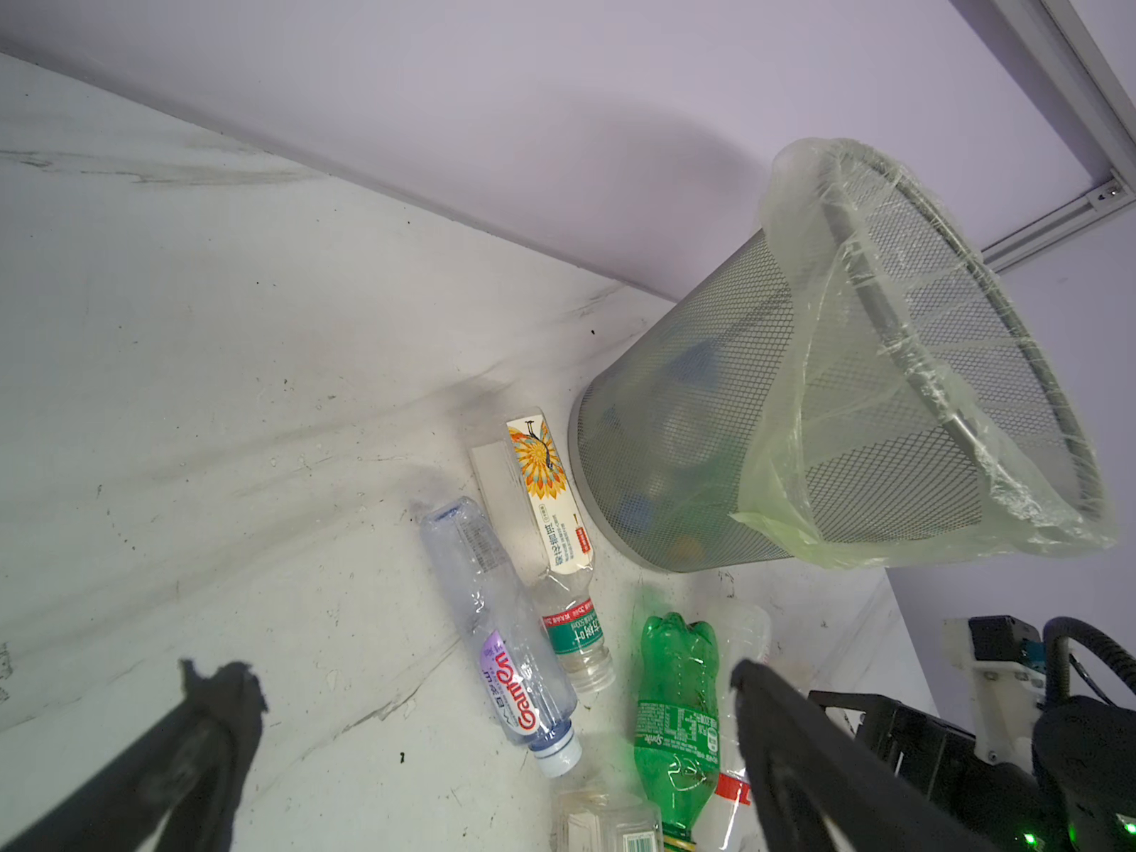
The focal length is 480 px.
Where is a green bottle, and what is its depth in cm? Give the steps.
Pixel: (676, 702)
Endpoints: (636, 732), (717, 731)
Apparent size = √((717 − 636)² + (732 − 731)²) = 81 px
Real size ≈ 5.9 cm
Distance = focal length × real size / apparent size = 480 × 5.9 / 81 = 35.0 cm
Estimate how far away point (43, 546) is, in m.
0.27
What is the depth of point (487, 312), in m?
0.50
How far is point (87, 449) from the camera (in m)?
0.29
